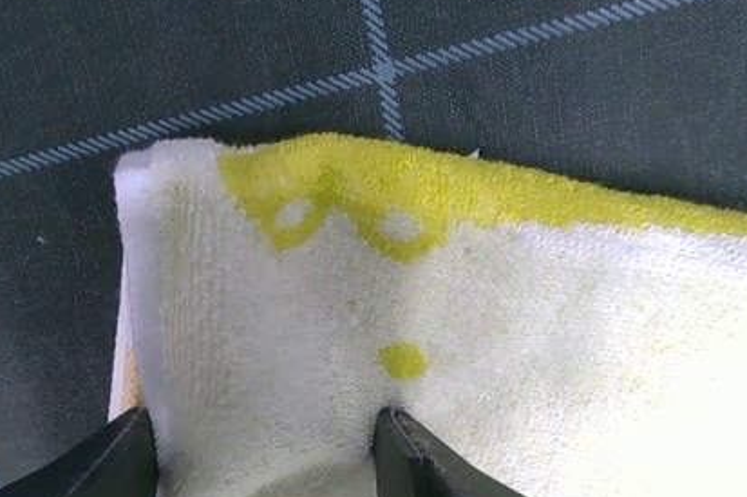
[request] Measure how far the towel at pixel 633,358 is from the gripper's fingertips. Use centimeters.
[reply] 7.4 centimeters
